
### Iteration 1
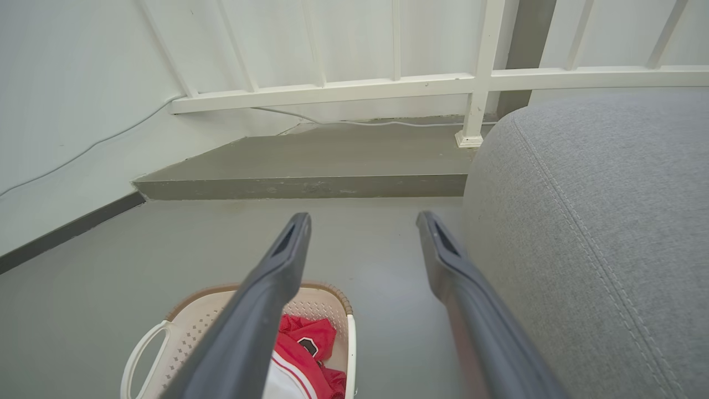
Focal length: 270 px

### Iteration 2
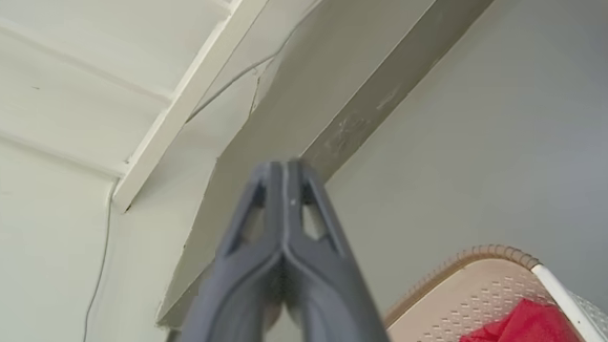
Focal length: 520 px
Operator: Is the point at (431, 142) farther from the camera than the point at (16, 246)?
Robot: No
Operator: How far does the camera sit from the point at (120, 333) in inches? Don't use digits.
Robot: Forty inches
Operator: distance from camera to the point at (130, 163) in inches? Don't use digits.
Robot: Thirty-eight inches
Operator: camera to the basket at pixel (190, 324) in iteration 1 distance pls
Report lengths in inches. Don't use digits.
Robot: Sixteen inches
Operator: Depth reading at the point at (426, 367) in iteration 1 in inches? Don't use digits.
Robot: Seventeen inches
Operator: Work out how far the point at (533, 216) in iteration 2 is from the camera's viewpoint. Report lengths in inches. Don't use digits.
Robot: Twenty-two inches
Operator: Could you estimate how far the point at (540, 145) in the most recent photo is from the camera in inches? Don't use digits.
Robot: Twenty-three inches
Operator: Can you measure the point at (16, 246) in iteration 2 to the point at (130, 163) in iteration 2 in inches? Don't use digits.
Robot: Ten inches
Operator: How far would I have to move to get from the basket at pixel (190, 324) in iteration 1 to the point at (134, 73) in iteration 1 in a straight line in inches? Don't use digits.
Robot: Twenty-seven inches
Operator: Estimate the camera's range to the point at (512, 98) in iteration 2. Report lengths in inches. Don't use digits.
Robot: Twenty-five inches
